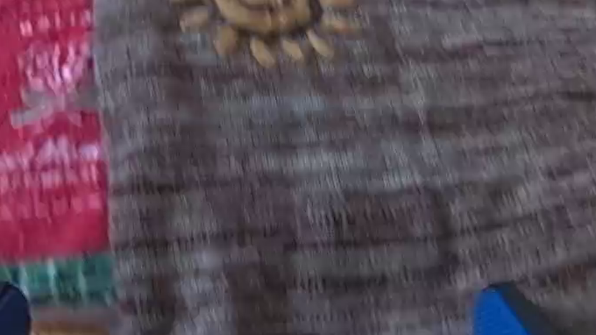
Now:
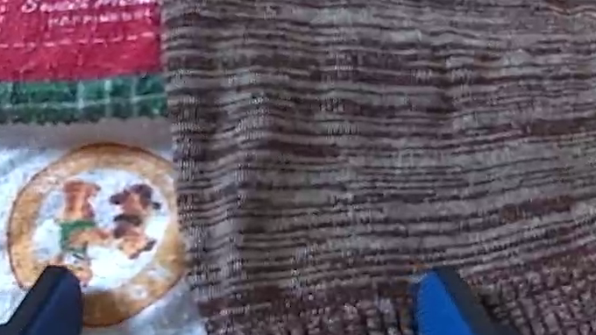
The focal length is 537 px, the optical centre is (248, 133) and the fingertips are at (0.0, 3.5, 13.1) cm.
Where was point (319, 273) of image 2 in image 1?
out of view
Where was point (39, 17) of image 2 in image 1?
out of view
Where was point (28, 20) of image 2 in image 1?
out of view
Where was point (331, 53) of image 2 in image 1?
[309, 215]
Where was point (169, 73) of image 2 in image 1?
[117, 257]
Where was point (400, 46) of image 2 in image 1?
[394, 195]
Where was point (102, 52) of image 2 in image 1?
[45, 228]
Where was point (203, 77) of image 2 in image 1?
[156, 261]
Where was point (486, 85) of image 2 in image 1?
[498, 230]
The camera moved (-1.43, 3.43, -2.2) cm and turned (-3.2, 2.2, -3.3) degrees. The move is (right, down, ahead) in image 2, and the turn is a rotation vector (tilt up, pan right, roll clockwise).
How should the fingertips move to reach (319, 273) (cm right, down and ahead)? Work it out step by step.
In image 1: out of view, so can't triangulate
Depth by eye ≈ 11.6 cm
Right of the camera = (x − centre x) × depth / focal length = (319 − 248) × 11.6 / 537 = 1.5 cm
Down from the camera = (y − centre y) × depth / focal length = (273 − 133) × 11.6 / 537 = 3.0 cm
Offset = (right, down, depth) − fingertips = (1.5, 3.0, 11.6) − (0.0, 3.5, 13.1) = (1.5, -0.5, -1.5) cm
Would the fingertips close on that exact spot? yes
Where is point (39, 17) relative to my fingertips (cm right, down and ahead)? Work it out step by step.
In image 1: out of view, so can't triangulate
Depth by eye ≈ 14.6 cm
Right of the camera ≈ -6.1 cm
Down from the camera ≈ -3.4 cm
Offset = (right, down, depth) − fingertips = (-6.1, -3.4, 14.6) − (0.0, 3.5, 13.1) = (-6.1, -6.9, 1.5) cm
Would the fingertips close on that exact spot? no
